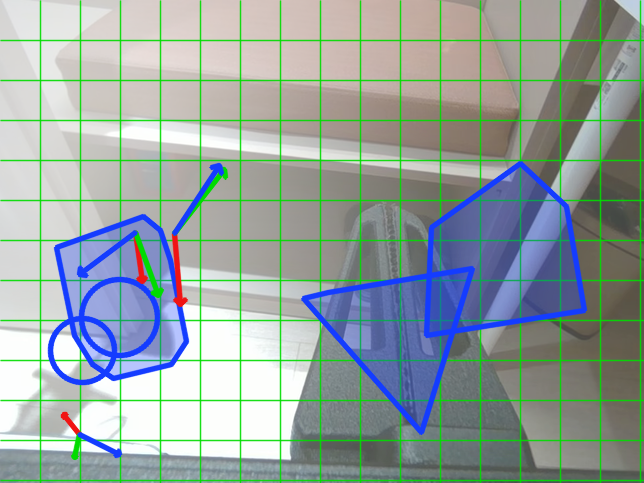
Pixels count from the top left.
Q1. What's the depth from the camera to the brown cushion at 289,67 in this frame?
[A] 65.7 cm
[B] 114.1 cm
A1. A

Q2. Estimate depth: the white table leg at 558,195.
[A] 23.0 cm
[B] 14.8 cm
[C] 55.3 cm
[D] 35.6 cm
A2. C

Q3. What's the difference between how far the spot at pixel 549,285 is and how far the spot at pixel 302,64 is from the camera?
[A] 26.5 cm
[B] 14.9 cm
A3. A

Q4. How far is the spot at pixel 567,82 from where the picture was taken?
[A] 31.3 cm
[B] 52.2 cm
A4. B

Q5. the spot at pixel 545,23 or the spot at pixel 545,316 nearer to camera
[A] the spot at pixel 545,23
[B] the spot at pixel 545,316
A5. A

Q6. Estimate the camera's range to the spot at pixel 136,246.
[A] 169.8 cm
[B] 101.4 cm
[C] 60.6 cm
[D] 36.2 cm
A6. B

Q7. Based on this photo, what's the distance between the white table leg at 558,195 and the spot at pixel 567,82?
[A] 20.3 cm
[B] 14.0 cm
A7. B

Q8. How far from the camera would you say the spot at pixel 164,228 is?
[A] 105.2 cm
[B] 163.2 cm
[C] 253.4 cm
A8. A

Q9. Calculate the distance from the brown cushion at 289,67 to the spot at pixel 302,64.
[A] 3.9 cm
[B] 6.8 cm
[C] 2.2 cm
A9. C

